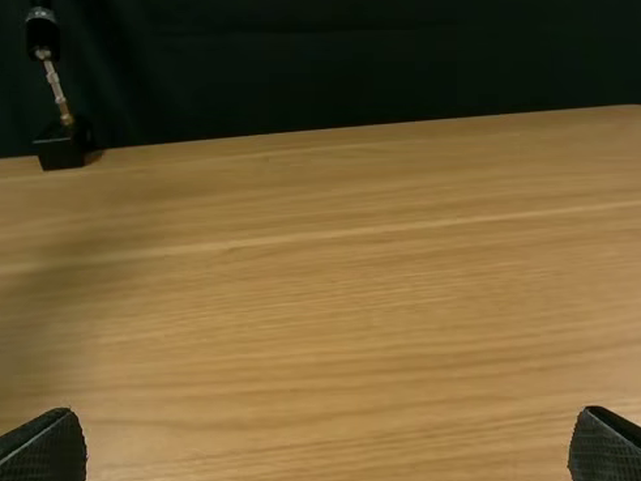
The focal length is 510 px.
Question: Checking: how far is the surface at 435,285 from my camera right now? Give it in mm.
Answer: It's about 362 mm away.

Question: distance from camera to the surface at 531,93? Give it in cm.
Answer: Its depth is about 72.0 cm.

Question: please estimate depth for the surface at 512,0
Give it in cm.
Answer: About 65.2 cm.

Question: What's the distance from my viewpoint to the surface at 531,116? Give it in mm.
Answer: Roughly 625 mm.

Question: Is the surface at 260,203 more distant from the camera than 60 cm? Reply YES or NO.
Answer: NO

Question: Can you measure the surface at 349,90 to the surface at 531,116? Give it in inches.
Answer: Best guess: 9.4 in.

